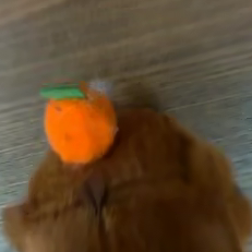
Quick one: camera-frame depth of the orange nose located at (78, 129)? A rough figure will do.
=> Depth: 95 millimeters.
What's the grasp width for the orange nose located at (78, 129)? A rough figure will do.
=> Maybe 21 millimeters.
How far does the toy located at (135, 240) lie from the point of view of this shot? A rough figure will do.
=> Estimated at 87 millimeters.
